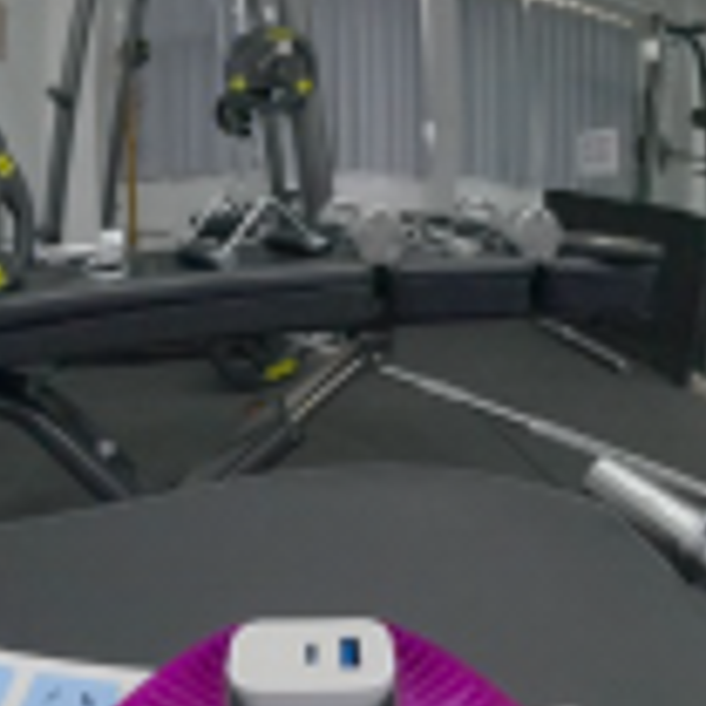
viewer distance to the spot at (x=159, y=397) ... 76.5 inches
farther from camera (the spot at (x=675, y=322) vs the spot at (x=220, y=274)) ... The spot at (x=675, y=322)
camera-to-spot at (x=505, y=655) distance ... 9.2 inches
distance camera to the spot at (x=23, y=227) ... 29.2 inches
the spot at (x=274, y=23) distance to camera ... 76.8 inches
